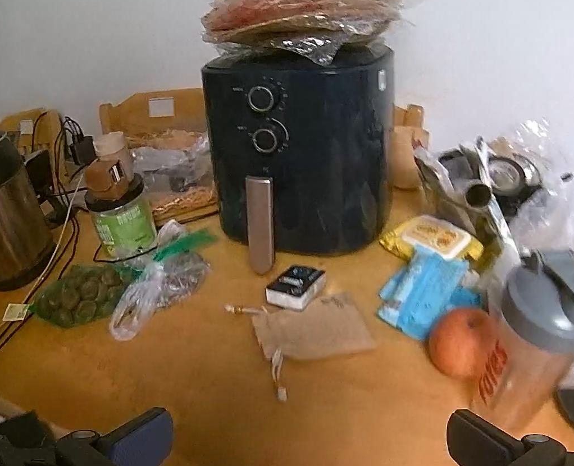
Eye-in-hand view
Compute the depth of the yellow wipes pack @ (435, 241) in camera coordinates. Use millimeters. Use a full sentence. The camera sees the yellow wipes pack @ (435, 241) at a depth of 541 mm.
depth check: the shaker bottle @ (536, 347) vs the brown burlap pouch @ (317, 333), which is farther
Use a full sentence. Seen from the camera, of the shaker bottle @ (536, 347) and the brown burlap pouch @ (317, 333) the further one is the brown burlap pouch.
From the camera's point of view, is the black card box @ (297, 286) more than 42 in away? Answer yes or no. No.
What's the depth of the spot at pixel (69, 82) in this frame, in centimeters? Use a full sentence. From where the picture was taken, the spot at pixel (69, 82) is about 103.5 cm away.
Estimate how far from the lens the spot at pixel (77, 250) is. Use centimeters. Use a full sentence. The spot at pixel (77, 250) has a depth from the camera of 67.4 cm.
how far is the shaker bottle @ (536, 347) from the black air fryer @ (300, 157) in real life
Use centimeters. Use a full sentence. The actual distance between the black air fryer @ (300, 157) and the shaker bottle @ (536, 347) is close to 33.7 cm.
